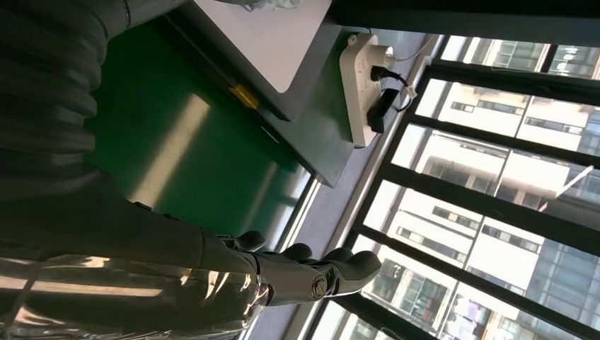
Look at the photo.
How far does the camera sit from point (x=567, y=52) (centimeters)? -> ~304.4 cm
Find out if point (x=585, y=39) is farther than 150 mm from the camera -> yes
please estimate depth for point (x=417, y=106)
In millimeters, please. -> ~3509 mm
